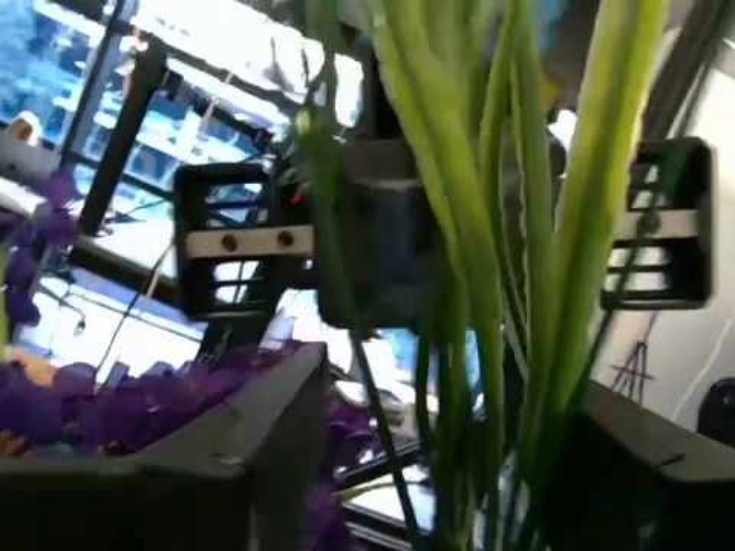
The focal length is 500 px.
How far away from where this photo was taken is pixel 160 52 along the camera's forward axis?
3.148ft

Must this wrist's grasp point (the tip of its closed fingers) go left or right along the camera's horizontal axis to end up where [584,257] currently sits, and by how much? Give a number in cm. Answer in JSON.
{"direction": "right", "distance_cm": 2.5}

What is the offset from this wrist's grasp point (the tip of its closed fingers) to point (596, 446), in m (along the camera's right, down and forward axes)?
(0.021, 0.004, -0.041)

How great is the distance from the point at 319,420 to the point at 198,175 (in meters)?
0.131

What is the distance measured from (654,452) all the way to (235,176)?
16.6 centimetres

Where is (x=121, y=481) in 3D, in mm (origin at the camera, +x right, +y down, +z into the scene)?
(-18, 15, 36)

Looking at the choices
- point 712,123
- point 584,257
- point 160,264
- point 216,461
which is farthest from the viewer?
point 712,123

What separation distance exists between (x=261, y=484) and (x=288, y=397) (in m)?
0.016

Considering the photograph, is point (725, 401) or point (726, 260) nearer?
point (725, 401)

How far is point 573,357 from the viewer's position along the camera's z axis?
8.3cm

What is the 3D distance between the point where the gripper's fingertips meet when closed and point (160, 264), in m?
0.973

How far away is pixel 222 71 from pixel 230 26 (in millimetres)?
249

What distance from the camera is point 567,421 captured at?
7.6cm

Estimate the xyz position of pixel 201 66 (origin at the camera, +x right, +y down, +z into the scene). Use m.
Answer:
(-0.978, -1.229, 2.922)

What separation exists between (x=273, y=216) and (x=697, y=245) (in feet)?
0.523

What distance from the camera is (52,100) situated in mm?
2873

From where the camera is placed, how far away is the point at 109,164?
0.978 m

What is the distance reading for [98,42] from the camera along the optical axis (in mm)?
2840

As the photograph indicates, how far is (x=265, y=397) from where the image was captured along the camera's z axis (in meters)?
0.077

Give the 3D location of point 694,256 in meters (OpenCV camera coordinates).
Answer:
(0.123, -0.007, 0.183)

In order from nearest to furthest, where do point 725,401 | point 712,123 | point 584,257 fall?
point 584,257, point 725,401, point 712,123

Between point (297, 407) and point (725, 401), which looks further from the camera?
point (725, 401)

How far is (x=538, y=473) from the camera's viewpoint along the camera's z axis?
8.7 cm

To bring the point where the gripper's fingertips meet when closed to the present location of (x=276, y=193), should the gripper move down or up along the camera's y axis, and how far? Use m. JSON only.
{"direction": "up", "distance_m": 0.051}

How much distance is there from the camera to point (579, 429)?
0.073m

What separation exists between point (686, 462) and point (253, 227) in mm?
161

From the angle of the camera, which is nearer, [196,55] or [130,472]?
[130,472]
